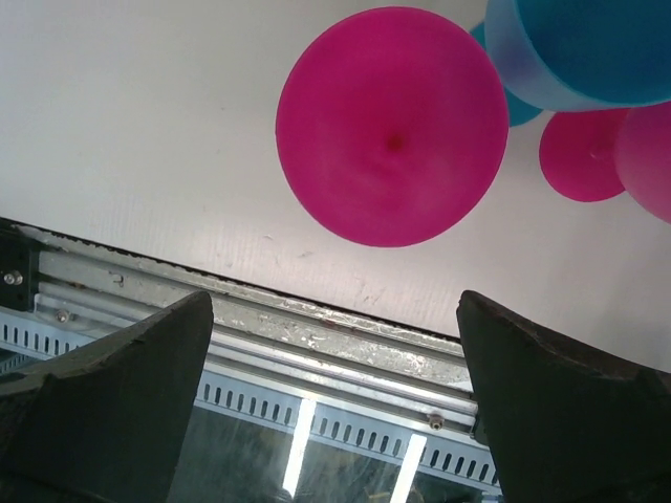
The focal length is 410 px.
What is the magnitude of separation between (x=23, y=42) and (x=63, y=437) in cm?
38.8

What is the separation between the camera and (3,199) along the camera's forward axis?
0.362 m

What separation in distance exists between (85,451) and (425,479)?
0.357 m

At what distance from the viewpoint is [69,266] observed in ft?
1.205

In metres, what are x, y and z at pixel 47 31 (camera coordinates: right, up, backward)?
(-0.231, 0.174, -0.323)

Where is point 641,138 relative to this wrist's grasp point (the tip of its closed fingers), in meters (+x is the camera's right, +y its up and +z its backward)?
(0.128, 0.064, -0.020)

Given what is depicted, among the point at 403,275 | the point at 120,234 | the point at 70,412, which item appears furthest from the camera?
the point at 120,234

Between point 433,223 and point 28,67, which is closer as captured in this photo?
point 433,223

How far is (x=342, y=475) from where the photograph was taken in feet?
1.228

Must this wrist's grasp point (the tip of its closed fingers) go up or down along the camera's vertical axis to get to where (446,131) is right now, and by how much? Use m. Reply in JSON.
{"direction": "up", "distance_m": 0.059}

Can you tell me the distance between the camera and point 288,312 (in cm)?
34.8

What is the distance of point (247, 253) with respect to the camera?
34.1 centimetres

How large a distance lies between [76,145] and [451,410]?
1.273 feet

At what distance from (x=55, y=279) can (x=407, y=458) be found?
1.187ft

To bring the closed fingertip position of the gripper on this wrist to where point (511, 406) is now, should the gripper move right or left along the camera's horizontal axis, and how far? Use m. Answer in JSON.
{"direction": "right", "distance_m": 0.046}

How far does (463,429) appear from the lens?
348 millimetres

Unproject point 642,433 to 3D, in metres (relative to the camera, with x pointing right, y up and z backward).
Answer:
(0.045, -0.027, -0.060)

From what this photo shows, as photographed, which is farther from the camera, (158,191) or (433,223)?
(158,191)

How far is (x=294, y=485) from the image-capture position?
38.4 centimetres

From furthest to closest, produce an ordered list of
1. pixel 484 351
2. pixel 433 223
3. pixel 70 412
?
1. pixel 433 223
2. pixel 484 351
3. pixel 70 412

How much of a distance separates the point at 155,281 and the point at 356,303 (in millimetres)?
178

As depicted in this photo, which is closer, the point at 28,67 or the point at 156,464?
the point at 156,464

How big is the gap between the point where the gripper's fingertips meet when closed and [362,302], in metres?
0.191

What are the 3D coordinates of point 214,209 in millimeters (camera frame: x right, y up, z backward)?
(-102, 35, -337)

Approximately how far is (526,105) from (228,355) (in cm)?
31.2

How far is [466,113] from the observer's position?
0.468 feet

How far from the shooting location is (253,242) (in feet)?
1.111
